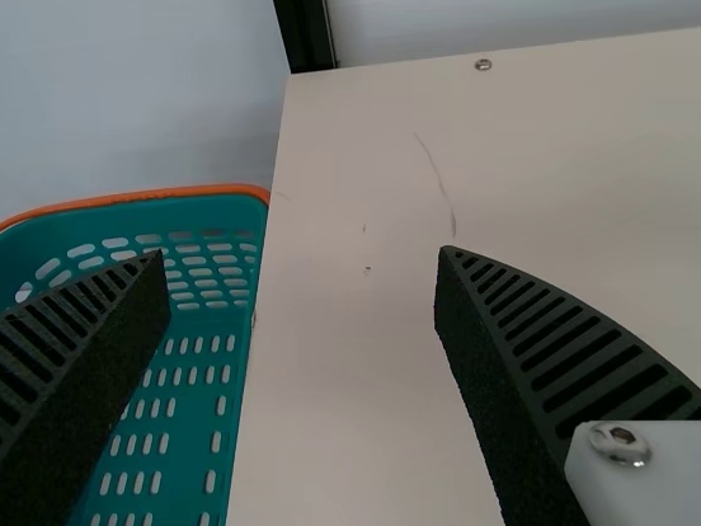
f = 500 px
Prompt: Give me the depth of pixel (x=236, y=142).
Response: 57.8 centimetres.

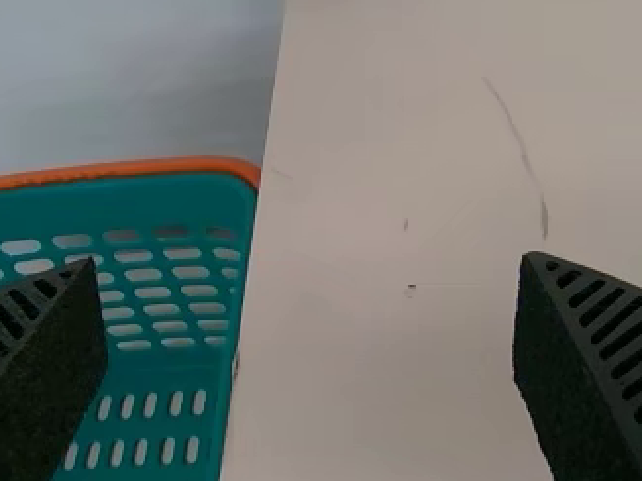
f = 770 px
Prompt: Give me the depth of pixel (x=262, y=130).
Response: 62.2 centimetres.

